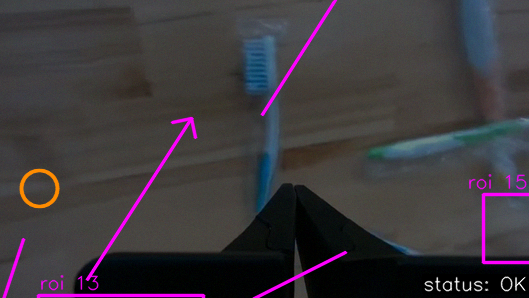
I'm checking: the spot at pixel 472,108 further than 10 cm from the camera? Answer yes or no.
yes
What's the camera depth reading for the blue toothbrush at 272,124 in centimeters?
16.5
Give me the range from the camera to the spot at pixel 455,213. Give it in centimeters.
24.8
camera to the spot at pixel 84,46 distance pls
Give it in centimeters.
12.5
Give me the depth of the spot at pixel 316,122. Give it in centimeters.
17.2
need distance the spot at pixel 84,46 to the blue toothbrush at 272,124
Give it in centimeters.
10.4
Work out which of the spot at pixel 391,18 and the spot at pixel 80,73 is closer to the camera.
spot at pixel 80,73
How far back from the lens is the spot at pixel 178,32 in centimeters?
13.2
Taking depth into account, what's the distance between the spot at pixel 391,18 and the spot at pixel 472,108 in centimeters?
10.4
